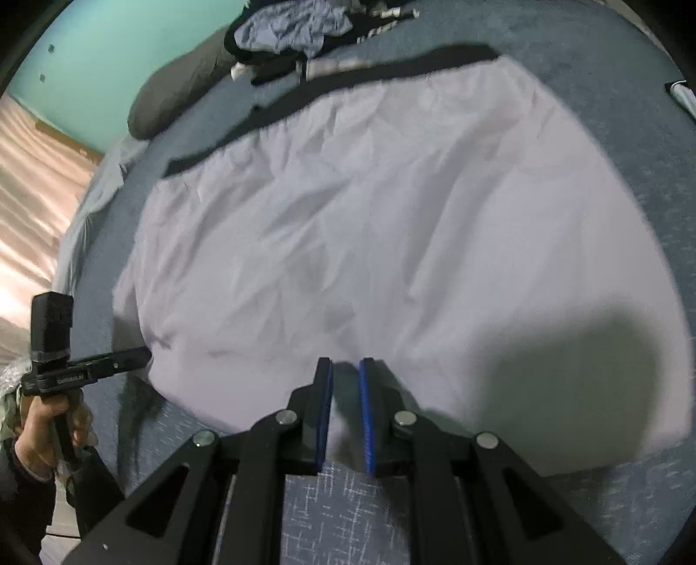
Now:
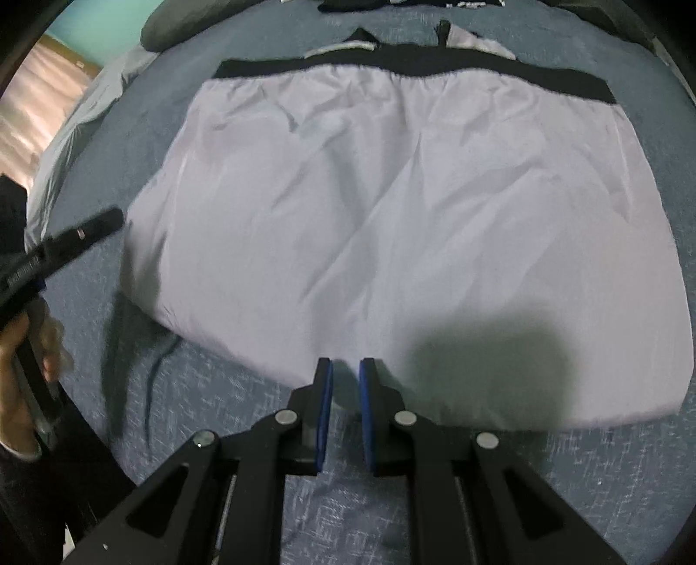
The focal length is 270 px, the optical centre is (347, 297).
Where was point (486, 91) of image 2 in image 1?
[331, 120]
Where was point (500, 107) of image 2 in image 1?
[340, 131]
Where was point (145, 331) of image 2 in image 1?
[134, 386]
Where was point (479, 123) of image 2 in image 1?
[315, 160]
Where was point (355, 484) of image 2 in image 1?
hidden
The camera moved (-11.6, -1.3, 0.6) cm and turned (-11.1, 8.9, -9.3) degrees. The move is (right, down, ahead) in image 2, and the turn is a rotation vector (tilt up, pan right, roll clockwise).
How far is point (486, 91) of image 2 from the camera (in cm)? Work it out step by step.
In image 1: (331, 120)
Lens distortion: too large to triangulate
Depth ≈ 13.5 cm
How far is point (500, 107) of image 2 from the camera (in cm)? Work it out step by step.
In image 1: (340, 131)
Lens distortion: too large to triangulate
Depth ≈ 13.1 cm
